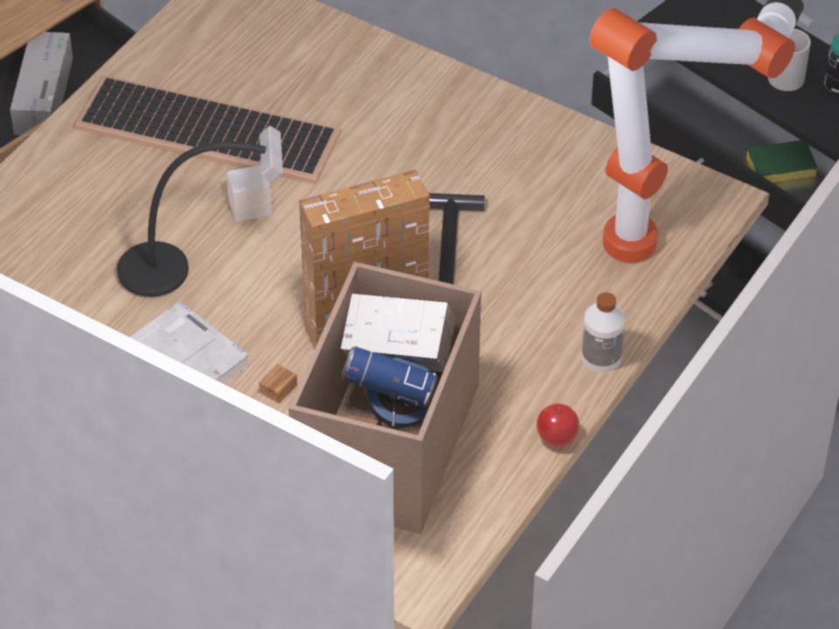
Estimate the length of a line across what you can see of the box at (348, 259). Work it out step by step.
True size ≈ 19.7 cm
Edge pixels: (301, 261), (428, 256)
Size in pixels = √((428 − 301)² + (261 − 256)²) = 127 px
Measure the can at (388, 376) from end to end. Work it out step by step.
True size ≈ 13.4 cm
Edge pixels: (346, 361), (433, 392)
Size in pixels = √((433 − 346)² + (392 − 361)²) = 92 px
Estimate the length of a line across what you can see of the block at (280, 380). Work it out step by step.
True size ≈ 5.4 cm
Edge pixels: (265, 396), (290, 371)
Size in pixels = √((290 − 265)² + (396 − 371)²) = 35 px
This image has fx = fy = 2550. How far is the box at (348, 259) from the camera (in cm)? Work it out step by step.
Depth = focal length × true size / size in pixels = 2550 × 19.7 / 127 = 395.6 cm
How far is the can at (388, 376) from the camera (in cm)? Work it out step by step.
Depth = focal length × true size / size in pixels = 2550 × 13.4 / 92 = 371.4 cm
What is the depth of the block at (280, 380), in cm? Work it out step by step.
Depth = focal length × true size / size in pixels = 2550 × 5.4 / 35 = 393.4 cm
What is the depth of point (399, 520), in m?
3.766
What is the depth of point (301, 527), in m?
3.359
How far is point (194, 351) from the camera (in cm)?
397.7
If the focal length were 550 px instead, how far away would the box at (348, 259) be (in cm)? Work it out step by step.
Depth = focal length × true size / size in pixels = 550 × 19.7 / 127 = 85.3 cm
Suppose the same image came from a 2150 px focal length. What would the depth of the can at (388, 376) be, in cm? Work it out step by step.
Depth = focal length × true size / size in pixels = 2150 × 13.4 / 92 = 313.2 cm
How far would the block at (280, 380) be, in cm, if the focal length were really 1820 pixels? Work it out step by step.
Depth = focal length × true size / size in pixels = 1820 × 5.4 / 35 = 280.8 cm
